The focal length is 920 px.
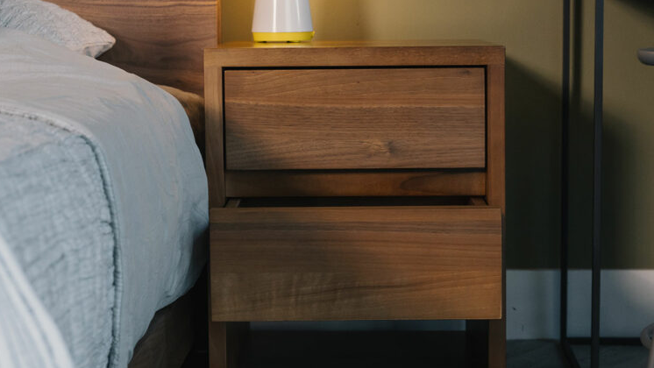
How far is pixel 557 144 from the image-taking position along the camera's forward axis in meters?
1.86

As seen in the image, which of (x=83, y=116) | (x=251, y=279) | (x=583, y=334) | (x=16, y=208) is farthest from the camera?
(x=583, y=334)

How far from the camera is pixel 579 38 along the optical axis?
5.95 feet

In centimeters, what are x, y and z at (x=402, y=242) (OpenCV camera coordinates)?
(11, 8, 132)

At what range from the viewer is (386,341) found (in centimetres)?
182

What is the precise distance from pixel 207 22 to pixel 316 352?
0.66 meters

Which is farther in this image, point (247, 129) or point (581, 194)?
point (581, 194)

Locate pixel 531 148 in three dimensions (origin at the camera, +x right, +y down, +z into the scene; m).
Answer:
(0.41, -0.07, 1.85)

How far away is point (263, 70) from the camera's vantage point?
1405 millimetres

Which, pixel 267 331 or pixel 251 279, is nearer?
pixel 251 279

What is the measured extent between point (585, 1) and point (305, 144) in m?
0.74

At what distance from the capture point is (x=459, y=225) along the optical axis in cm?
131

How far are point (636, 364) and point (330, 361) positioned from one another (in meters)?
0.57

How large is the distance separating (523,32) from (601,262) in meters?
0.49

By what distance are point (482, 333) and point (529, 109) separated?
55 centimetres

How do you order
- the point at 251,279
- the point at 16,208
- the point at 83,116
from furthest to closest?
the point at 251,279 → the point at 83,116 → the point at 16,208

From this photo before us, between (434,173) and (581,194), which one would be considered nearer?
(434,173)

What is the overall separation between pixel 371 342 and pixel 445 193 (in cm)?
47

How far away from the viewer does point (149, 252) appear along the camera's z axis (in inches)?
42.5

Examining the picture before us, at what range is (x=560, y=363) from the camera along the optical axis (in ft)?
5.67

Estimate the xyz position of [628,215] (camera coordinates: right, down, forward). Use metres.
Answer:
(0.61, 0.06, 1.86)

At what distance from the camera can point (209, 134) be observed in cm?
141

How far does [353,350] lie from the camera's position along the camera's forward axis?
1.76 meters
